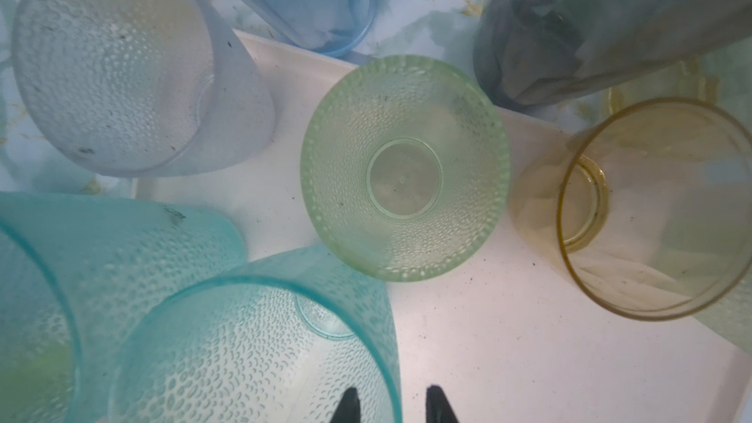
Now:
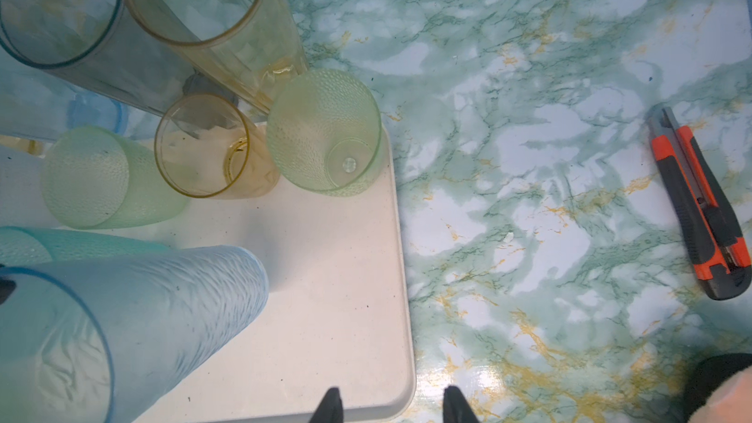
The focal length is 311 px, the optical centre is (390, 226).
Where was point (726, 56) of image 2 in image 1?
out of view
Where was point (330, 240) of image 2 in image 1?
[626, 359]
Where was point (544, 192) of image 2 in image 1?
out of view
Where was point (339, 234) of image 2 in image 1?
[643, 358]
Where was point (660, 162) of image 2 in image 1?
out of view
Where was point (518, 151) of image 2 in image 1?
out of view
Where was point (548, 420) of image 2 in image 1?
out of view
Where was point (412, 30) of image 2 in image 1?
out of view
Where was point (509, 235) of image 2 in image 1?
out of view
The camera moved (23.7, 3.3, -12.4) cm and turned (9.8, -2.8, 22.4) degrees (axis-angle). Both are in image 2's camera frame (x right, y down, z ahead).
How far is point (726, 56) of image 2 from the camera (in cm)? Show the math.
Same point in image 1: out of view, so can't triangulate
Estimated depth ≈ 28.8 cm
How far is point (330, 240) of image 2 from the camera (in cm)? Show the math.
Same point in image 1: (626, 359)
Lens distortion: small
Without the rotation = (626, 359) rotated by (-9.8, 2.8, -22.4) degrees = (716, 314)
Shift in x = 716 − 330 = 386 px
Pixels from centre = 716 − 390 = 326 px
Depth = (focal length × move right − pixels from centre × move ahead) / shift = (311 × 23.7 − 326 × (-12.4)) / 386 = (7370.7 − (-4042.4)) / 386 = 11413.1 / 386 = 29.6 cm
